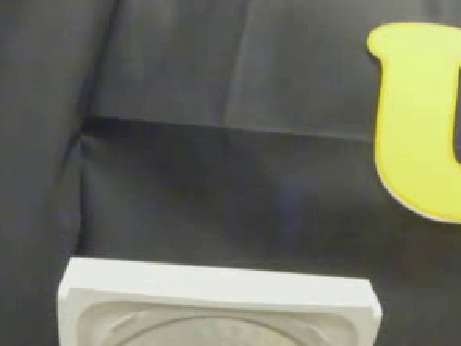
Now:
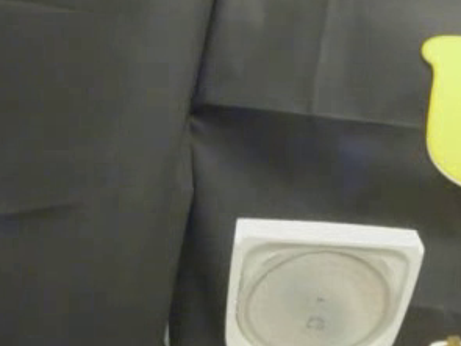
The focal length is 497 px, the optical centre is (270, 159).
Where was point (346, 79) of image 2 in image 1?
[271, 81]
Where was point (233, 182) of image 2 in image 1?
[131, 217]
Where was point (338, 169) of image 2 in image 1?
[260, 196]
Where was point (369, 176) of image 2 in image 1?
[302, 206]
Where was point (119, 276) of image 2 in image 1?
out of view
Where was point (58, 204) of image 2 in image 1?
out of view
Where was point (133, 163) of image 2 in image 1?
[3, 185]
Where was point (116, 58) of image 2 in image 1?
out of view
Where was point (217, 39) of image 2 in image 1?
[121, 41]
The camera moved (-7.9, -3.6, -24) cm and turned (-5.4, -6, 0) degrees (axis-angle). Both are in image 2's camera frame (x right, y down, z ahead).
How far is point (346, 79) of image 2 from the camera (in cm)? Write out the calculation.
In image 1: (271, 81)
Lens distortion: too large to triangulate
Depth by eye ~ 110.4 cm
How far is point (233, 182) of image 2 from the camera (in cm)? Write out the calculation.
In image 1: (131, 217)
Lens distortion: too large to triangulate
Depth by eye ~ 119.5 cm
